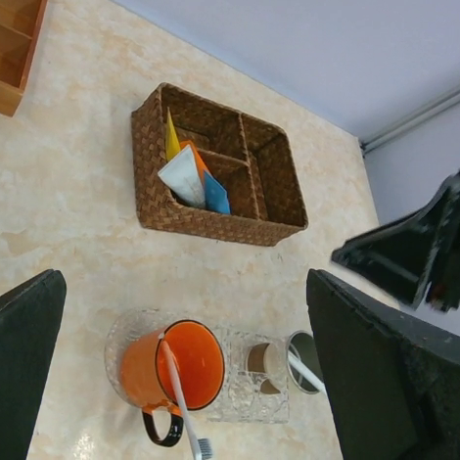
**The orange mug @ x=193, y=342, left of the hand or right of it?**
Right

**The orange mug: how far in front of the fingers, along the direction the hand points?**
4.9 inches

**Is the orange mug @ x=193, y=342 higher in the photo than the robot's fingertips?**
No

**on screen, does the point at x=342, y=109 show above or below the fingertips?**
Above

